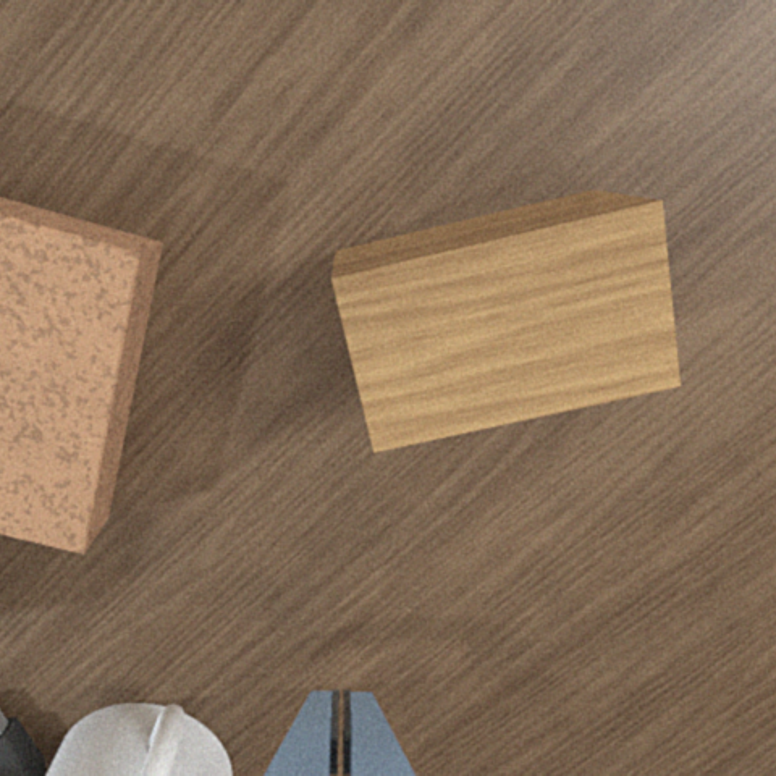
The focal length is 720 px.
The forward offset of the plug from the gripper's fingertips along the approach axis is 143mm.
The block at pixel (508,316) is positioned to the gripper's right.
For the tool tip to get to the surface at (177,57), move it 56mm to the left, 160mm up and 118mm forward.
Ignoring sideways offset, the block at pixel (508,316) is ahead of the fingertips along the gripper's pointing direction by 69mm.
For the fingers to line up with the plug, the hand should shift 149mm to the left.
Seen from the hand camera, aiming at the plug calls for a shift down.
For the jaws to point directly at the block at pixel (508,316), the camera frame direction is up.
